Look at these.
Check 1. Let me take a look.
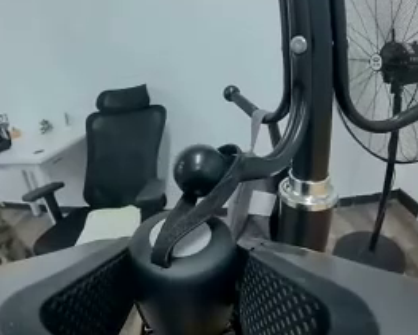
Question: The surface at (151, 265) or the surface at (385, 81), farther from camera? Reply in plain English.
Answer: Of the surface at (151, 265) and the surface at (385, 81), the camera is farther from the surface at (385, 81).

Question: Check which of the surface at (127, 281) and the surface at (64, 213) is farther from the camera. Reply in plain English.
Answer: Of the surface at (127, 281) and the surface at (64, 213), the one farther from the camera is the surface at (64, 213).

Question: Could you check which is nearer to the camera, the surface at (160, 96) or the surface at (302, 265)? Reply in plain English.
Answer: Depth-wise, of the surface at (160, 96) and the surface at (302, 265), the nearer is the surface at (302, 265).

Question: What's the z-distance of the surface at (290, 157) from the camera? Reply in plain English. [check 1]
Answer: Relative to the camera, the surface at (290, 157) sits at a depth of 157 mm.

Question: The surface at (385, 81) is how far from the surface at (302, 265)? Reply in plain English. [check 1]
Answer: The surface at (302, 265) and the surface at (385, 81) sit about 1065 mm from each other.

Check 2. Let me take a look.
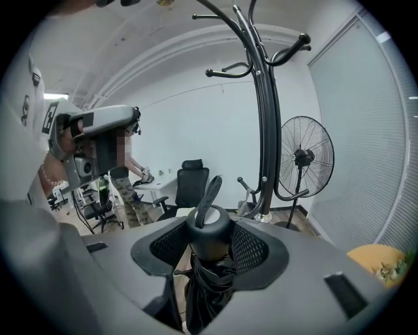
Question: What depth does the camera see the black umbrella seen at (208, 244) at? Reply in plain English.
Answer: The distance from the camera to the black umbrella seen at (208, 244) is 83 mm.

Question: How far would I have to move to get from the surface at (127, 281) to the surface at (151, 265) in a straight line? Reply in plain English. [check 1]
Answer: Taking depth into account, the surface at (127, 281) and the surface at (151, 265) are 20 mm apart.

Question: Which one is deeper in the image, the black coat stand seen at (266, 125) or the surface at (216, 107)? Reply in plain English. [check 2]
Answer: Of the surface at (216, 107) and the black coat stand seen at (266, 125), the camera is farther from the surface at (216, 107).

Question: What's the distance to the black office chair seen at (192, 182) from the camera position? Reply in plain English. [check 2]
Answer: The black office chair seen at (192, 182) has a depth from the camera of 1431 mm.

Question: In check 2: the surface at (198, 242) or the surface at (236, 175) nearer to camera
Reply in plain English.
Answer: In the comparison between the surface at (198, 242) and the surface at (236, 175), the closer to the camera is the surface at (198, 242).

